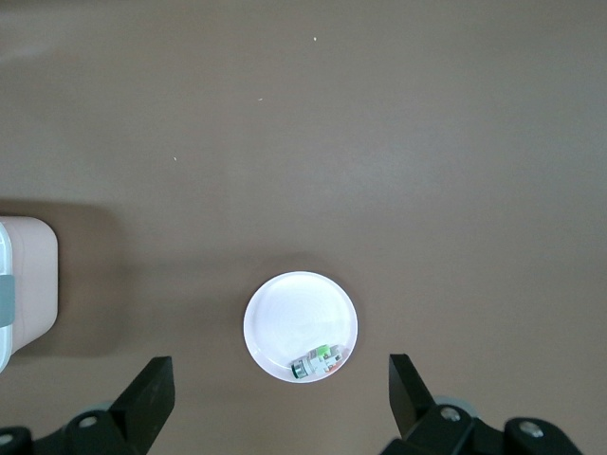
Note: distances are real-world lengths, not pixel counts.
Q: Calculate the distance from the spot at pixel (x=395, y=396) to the spot at pixel (x=582, y=439).
A: Approximately 71.5 cm.
Q: Compute the depth of the spot at pixel (x=582, y=439) in camera coordinates.
A: Approximately 62.0 cm.
Q: Depth to the spot at pixel (x=64, y=281), please.
A: Approximately 60.6 cm.
